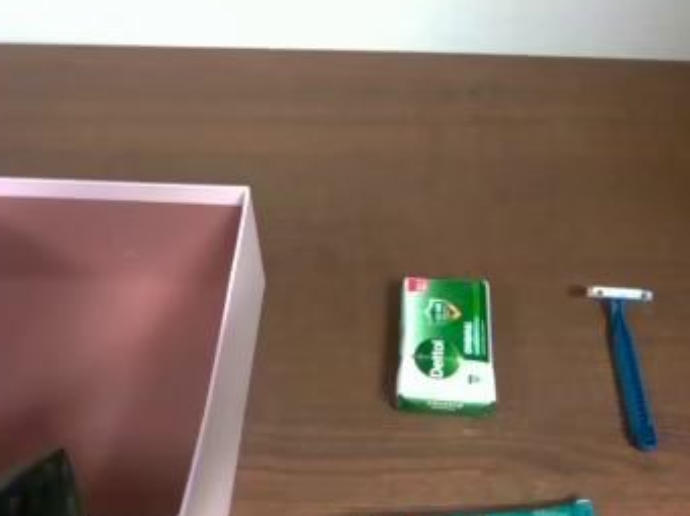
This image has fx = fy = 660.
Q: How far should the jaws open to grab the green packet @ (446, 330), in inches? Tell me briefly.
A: The green packet @ (446, 330) is roughly 2.1 in across.
